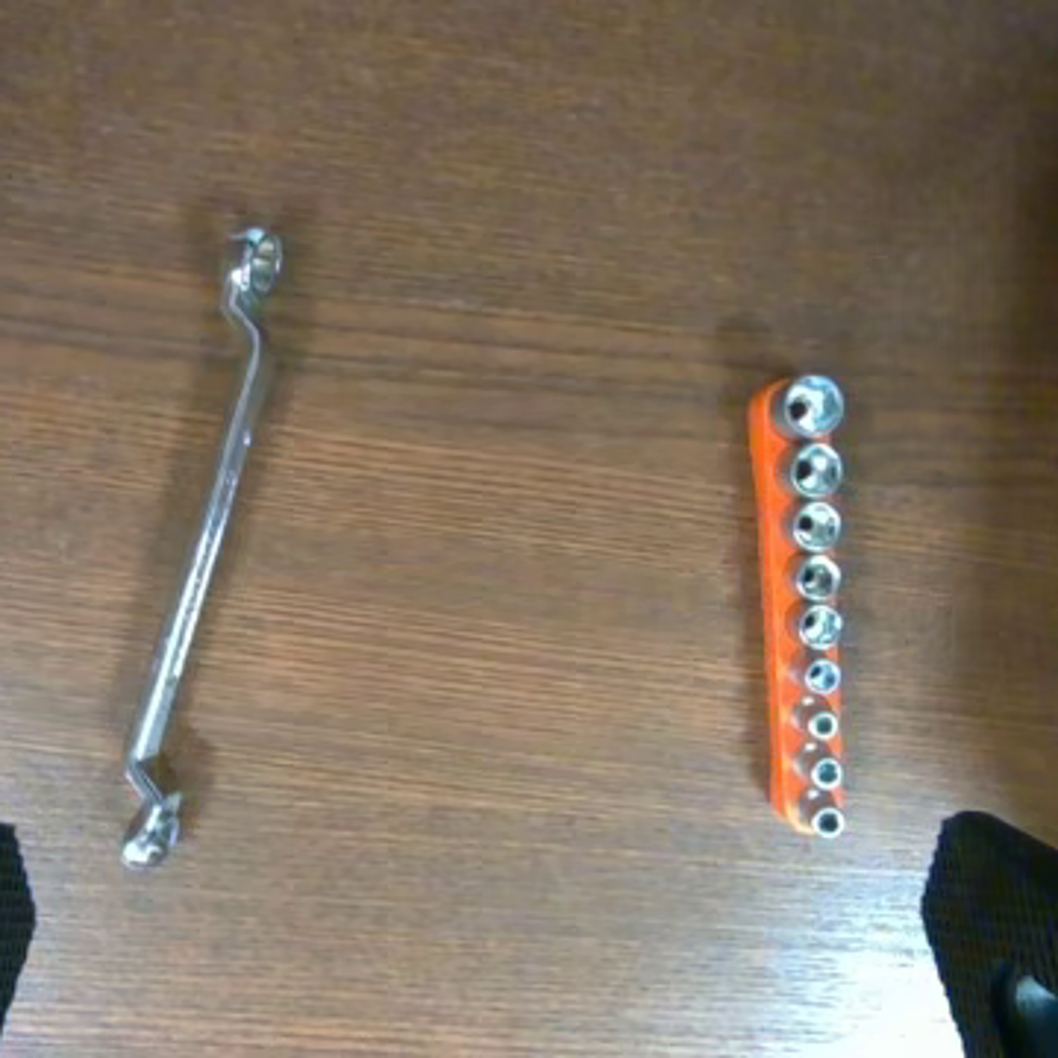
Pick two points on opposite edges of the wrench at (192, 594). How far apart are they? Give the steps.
True size ~ 16.3 cm
Edge pixels: (138, 864), (265, 230)
Size in the image = sqrt((265 - 138)**2 + (864 - 230)**2) = 647 px
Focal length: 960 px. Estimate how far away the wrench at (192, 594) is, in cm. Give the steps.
Distance = focal length * true size / size in the image = 960 * 16.3 / 647 = 24.2 cm
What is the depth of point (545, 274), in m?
0.254
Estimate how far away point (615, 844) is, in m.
0.262
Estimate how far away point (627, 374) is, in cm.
25.7
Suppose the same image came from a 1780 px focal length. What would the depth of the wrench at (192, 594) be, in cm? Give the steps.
Distance = focal length * true size / size in the image = 1780 * 16.3 / 647 = 44.8 cm
